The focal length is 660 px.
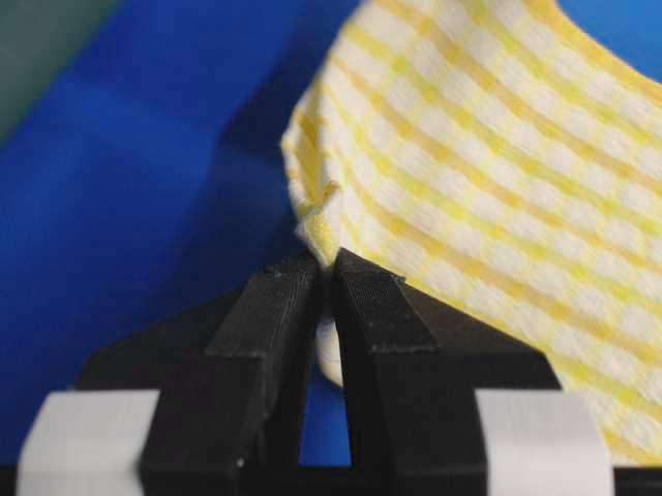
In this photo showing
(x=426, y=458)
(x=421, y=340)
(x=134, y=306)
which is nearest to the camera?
(x=426, y=458)

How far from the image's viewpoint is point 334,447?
179 millimetres

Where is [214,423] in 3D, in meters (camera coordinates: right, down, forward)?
(-0.012, 0.021, 0.077)

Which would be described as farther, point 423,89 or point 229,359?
point 423,89

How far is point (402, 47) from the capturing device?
0.667ft

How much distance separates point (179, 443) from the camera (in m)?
0.073

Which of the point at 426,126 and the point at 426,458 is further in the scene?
the point at 426,126

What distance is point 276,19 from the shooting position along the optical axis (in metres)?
0.229

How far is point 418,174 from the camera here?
0.197 meters

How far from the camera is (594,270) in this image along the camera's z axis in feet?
0.634

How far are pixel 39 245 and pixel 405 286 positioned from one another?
12.3cm

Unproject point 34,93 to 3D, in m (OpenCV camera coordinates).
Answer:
(-0.094, -0.050, 0.216)

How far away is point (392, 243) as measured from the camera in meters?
0.190

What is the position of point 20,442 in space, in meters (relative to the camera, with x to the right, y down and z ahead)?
(-0.082, 0.054, 0.179)

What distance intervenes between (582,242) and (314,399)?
0.302 ft

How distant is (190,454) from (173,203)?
13.9cm

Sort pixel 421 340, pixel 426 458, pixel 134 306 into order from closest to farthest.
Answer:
1. pixel 426 458
2. pixel 421 340
3. pixel 134 306

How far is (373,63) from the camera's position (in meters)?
0.200

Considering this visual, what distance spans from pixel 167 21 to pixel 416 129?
0.318 feet

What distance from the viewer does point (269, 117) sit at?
0.214m

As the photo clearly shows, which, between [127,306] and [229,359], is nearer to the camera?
[229,359]

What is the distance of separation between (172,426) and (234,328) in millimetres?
30

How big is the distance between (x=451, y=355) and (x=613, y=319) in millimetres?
116
